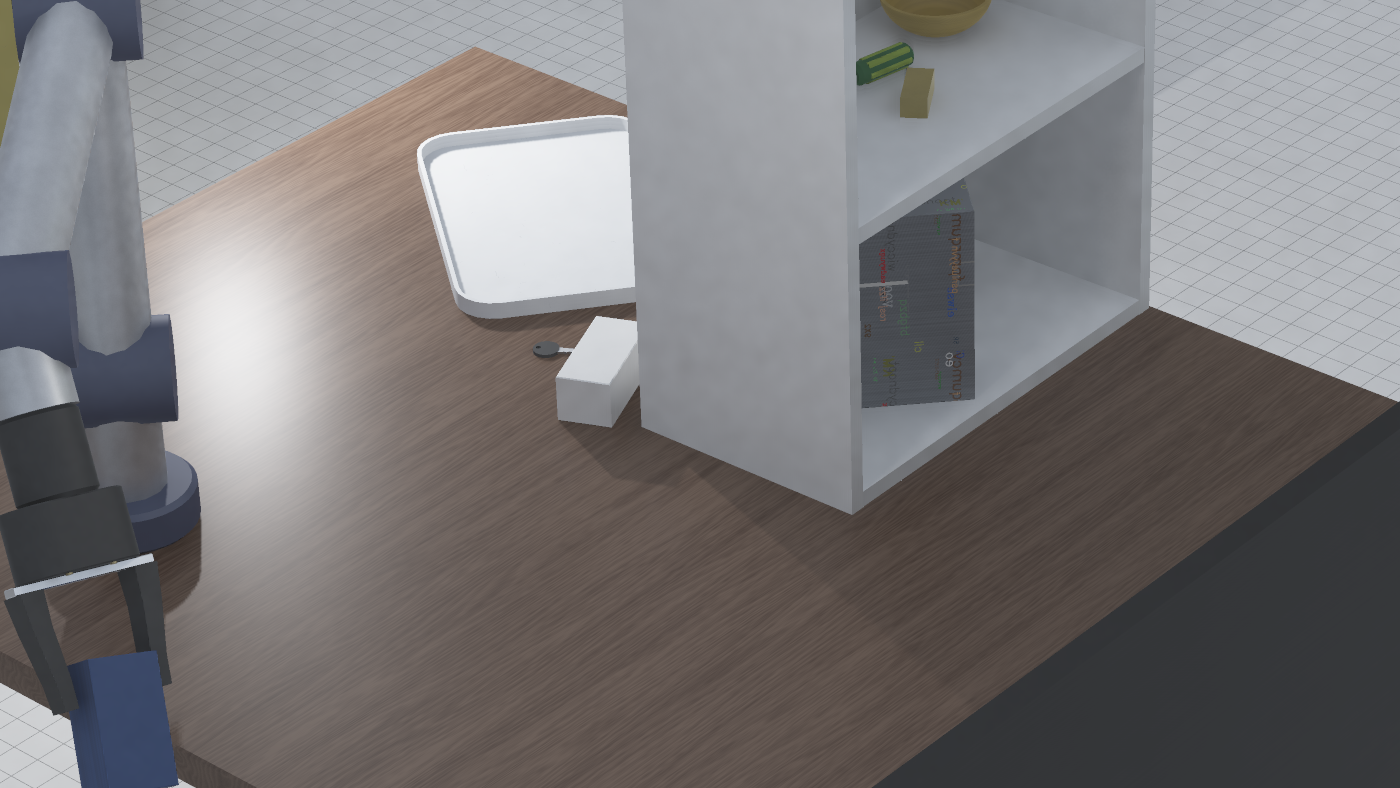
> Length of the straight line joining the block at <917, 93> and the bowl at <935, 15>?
About 0.16 m apart.
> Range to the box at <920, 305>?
The depth is 3.53 m.
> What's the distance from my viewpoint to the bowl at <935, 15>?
Around 3.64 m.
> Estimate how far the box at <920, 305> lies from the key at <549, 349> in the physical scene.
They're about 0.33 m apart.
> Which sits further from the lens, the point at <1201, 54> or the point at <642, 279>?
The point at <1201, 54>, I'd say.
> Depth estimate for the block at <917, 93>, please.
Maybe 3.50 m.
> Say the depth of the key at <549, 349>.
Looks like 3.69 m.
